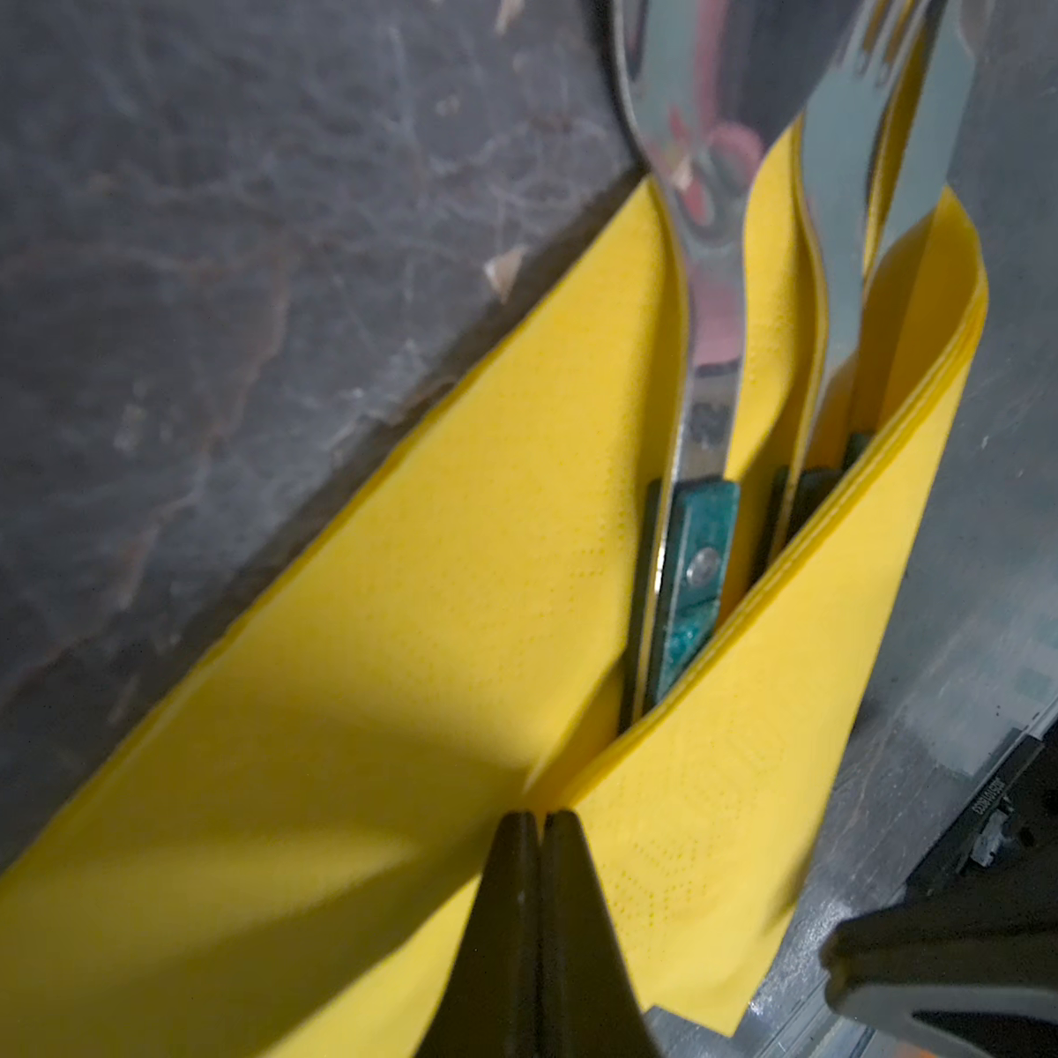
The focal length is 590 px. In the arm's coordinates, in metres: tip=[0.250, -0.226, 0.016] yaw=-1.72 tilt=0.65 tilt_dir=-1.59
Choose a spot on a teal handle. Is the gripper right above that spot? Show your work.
Teal handle: at (704, 501)
Where the gripper would land: (505, 821)
Offset right in the picture ≈ 0.028 m
Offset up in the picture ≈ 0.052 m
Picture right, in the arm's axes = (cos(yaw), sin(yaw)) = (cos(-1.72), sin(-1.72)) = (-0.149, -0.989)
Picture up, in the arm's axes = (-sin(yaw), cos(yaw)) = (0.989, -0.149)
Move = offset right · picture right + offset up · picture up = 0.028 · (-0.149, -0.989) + 0.052 · (0.989, -0.149) = (0.047, -0.035) m
Goal = tip + move = (0.250, -0.226) + (0.047, -0.035) = (0.297, -0.261) m
Distance to move = √(0.047² + (-0.035)²) = 0.059 m
Lined up (within 0.02 m)? 0.059 ≥ 0.02, so no
